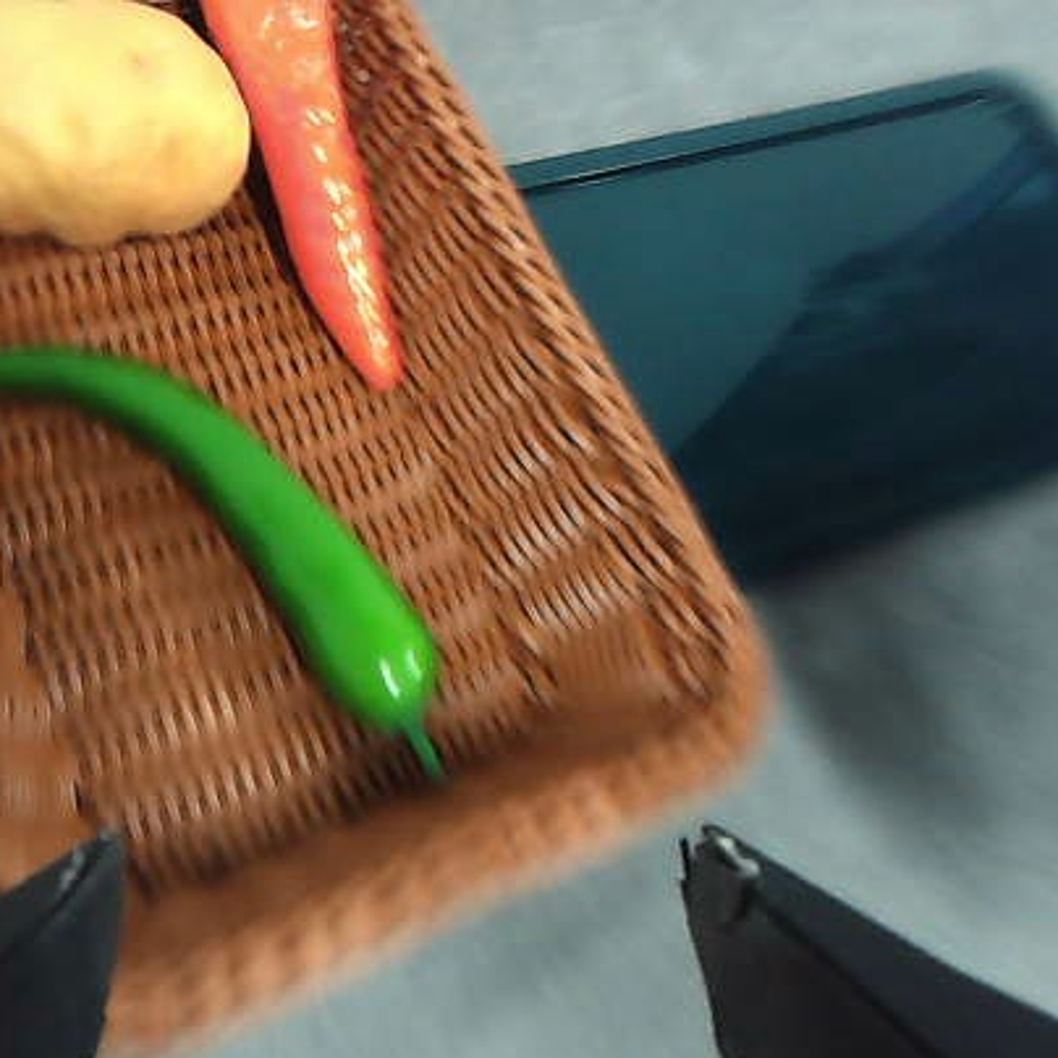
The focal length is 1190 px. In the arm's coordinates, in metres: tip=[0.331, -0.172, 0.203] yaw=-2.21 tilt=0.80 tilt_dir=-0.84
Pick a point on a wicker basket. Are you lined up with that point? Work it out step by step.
Wicker basket: pixel (85, 669)
Spot straight below the gripper: (265, 1035)
Gap right in the picture ≈ -0.051 m
Gap up in the picture ≈ 0.087 m
Picture right, in the arm's axes = (cos(yaw), sin(yaw)) = (cos(-2.21), sin(-2.21)) = (-0.597, -0.803)
Picture up, in the arm's axes = (-sin(yaw), cos(yaw)) = (0.803, -0.597)
Move = gap right × picture right + gap up × picture up = -0.051 × (-0.597, -0.803) + 0.087 × (0.803, -0.597) = (0.100, -0.011) m
Goal = tip + move = (0.331, -0.172) + (0.100, -0.011) = (0.431, -0.183) m
Distance to move = √(0.100² + (-0.011)²) = 0.101 m
Lined up (within 0.02 m)? 0.101 ≥ 0.02, so no
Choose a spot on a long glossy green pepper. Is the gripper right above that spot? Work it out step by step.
Long glossy green pepper: pixel (370, 648)
Spot straight below the gripper: (265, 1035)
Gap right in the picture ≈ 0.018 m
Gap up in the picture ≈ 0.086 m
Picture right, in the arm's axes = (cos(yaw), sin(yaw)) = (cos(-2.21), sin(-2.21)) = (-0.597, -0.803)
Picture up, in the arm's axes = (-sin(yaw), cos(yaw)) = (0.803, -0.597)
Move = gap right × picture right + gap up × picture up = 0.018 × (-0.597, -0.803) + 0.086 × (0.803, -0.597) = (0.058, -0.066) m
Goal = tip + move = (0.331, -0.172) + (0.058, -0.066) = (0.389, -0.238) m
Distance to move = √(0.058² + (-0.066)²) = 0.088 m
Lined up (within 0.02 m)? 0.088 ≥ 0.02, so no
